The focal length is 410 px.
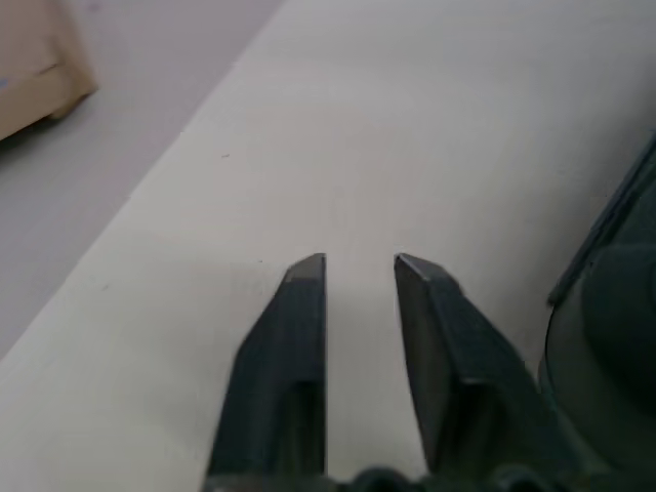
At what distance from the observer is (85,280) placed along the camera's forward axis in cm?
17.3

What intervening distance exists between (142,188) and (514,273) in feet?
0.541

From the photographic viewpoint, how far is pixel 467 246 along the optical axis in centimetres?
13.6

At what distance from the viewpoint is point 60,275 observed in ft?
0.581

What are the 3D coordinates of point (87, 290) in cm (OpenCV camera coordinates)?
(-10.2, 1.9, 17.0)

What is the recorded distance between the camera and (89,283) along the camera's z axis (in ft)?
0.563

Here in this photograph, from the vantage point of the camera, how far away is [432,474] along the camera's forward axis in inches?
2.73

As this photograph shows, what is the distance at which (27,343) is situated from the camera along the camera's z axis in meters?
0.163

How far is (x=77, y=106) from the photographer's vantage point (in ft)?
0.778

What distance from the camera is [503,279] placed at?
12.4cm

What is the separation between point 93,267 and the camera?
17.6 centimetres

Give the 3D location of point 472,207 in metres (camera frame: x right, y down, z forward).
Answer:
(0.051, -0.014, 0.144)

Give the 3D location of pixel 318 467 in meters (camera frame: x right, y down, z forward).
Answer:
(-0.002, 0.038, 0.069)
